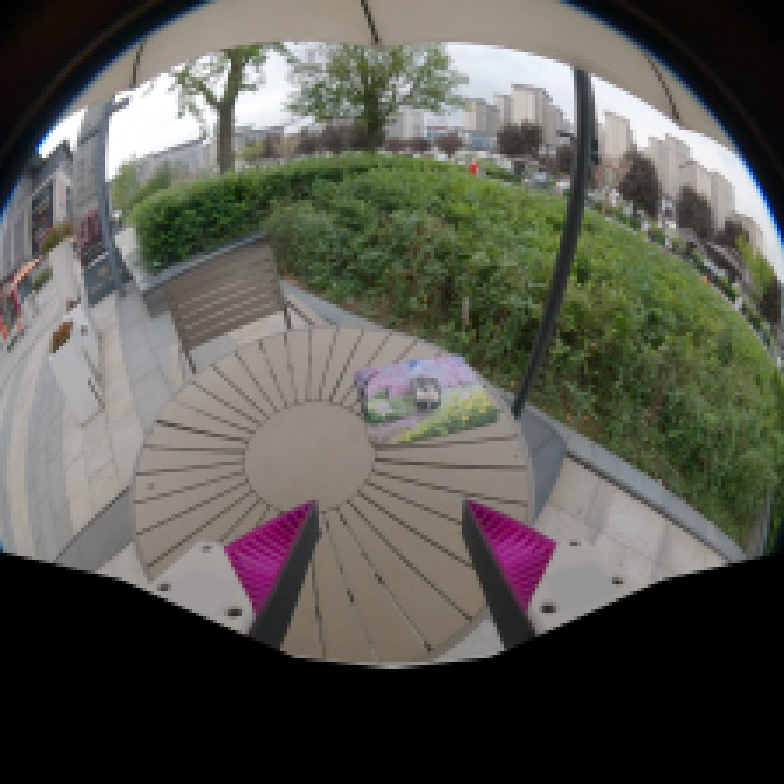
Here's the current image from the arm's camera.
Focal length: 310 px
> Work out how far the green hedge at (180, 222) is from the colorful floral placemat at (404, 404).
340.4 centimeters
